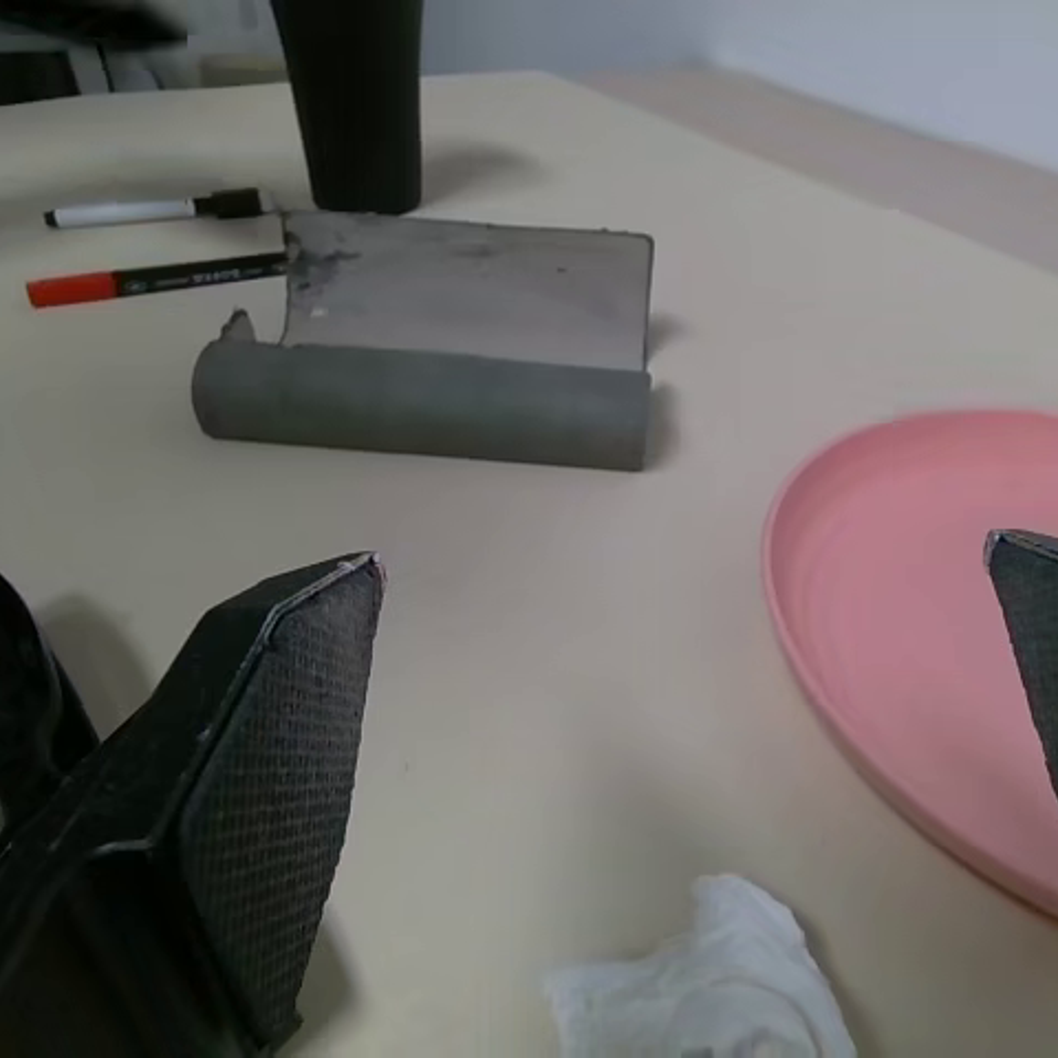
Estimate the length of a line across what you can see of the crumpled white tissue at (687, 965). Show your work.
Actual size ≈ 4.7 cm
Edges: (567, 965), (818, 965)
Size in pixels = 818 - 567 = 251 px
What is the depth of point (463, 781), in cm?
19.9
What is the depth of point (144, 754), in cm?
6.1
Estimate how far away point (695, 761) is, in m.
0.205
